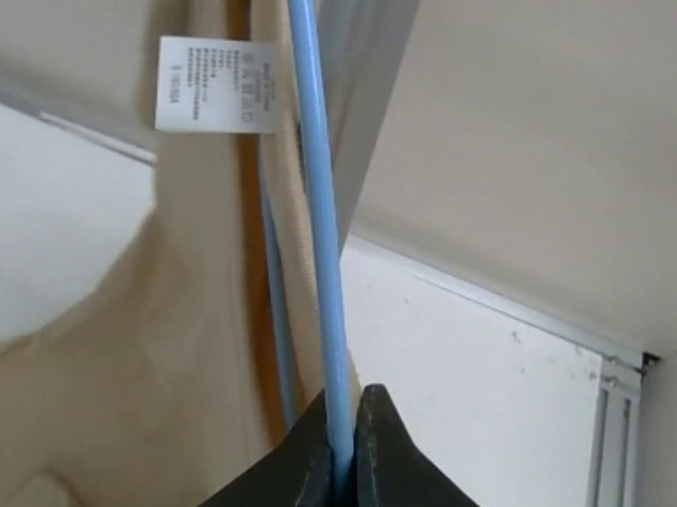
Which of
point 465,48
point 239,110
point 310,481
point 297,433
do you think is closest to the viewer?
point 310,481

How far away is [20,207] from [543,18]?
525 millimetres

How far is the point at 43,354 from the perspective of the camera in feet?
2.081

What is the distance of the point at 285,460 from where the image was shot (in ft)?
0.325

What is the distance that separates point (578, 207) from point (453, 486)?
2.088 ft

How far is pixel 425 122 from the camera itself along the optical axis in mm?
661

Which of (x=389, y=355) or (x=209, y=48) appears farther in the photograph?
(x=389, y=355)

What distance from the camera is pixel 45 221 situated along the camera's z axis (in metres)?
0.719

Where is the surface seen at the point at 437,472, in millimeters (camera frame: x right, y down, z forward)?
(13, 30, 93)

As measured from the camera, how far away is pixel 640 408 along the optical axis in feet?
2.608

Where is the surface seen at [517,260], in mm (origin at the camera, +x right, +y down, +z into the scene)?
(198, 8, 769)

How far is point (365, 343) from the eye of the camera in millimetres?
727

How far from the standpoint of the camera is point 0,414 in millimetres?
599

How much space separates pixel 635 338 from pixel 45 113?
0.720 m

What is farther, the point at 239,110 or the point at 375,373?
the point at 375,373

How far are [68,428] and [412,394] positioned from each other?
1.071 feet

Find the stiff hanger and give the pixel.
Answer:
[313, 149]

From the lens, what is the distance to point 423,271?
0.801m
